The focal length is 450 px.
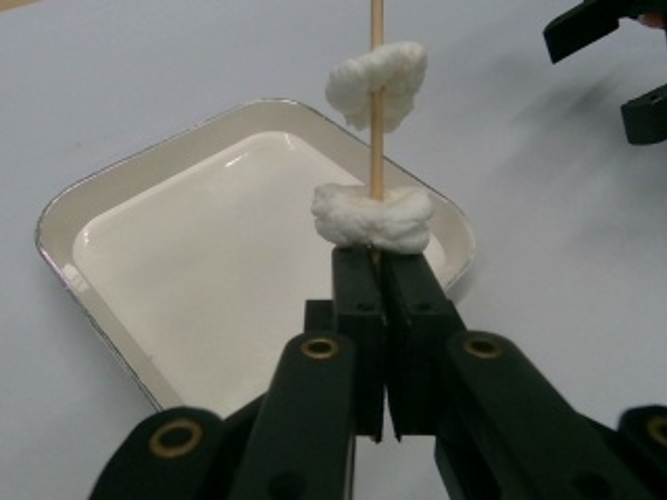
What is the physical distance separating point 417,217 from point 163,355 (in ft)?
0.41

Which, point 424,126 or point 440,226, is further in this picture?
point 424,126

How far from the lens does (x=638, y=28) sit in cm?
37.9

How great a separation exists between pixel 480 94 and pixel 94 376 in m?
0.28

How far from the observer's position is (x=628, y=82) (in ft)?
1.07

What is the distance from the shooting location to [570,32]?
273 mm

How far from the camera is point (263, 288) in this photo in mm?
195

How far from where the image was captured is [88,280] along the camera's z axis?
0.19m

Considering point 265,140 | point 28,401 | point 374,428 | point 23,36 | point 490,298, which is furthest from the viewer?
point 23,36

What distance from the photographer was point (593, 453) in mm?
50

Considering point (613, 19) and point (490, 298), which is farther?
point (613, 19)

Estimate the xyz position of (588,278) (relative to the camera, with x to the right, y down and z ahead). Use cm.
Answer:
(12.0, 1.3, 21.5)

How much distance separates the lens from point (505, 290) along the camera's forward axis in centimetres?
20.7

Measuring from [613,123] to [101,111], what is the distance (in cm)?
32.0

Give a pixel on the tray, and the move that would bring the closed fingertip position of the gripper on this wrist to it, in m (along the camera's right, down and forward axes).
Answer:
[92, 219], offset (-0.121, -0.022, 0.096)

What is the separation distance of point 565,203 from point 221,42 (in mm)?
252

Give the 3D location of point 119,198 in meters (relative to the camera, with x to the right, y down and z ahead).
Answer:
(-0.104, -0.025, 0.217)

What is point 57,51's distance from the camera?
0.986 feet
